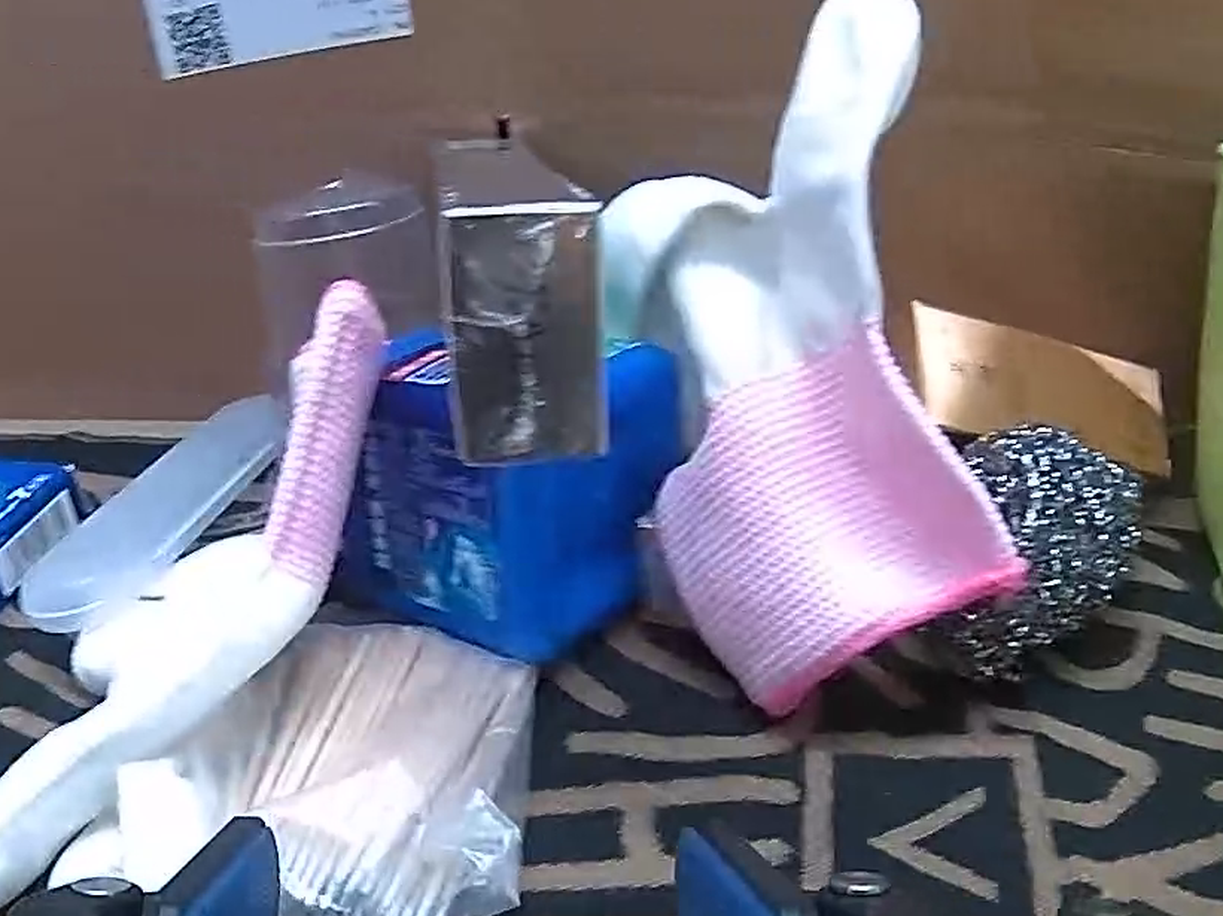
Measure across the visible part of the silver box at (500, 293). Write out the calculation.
True span ~ 2.3 cm
Edge pixels: (439, 297), (598, 287)
Apparent span = sqrt((598 - 439)**2 + (297 - 287)**2) = 159 px
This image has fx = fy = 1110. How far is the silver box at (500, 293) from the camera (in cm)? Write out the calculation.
Depth = focal length * true span / apparent span = 1110 * 2.3 / 159 = 16.1 cm
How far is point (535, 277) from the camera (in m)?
0.154
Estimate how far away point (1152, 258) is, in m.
0.247
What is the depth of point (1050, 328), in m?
0.267
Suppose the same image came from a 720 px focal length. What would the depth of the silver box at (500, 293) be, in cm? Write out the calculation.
Depth = focal length * true span / apparent span = 720 * 2.3 / 159 = 10.4 cm
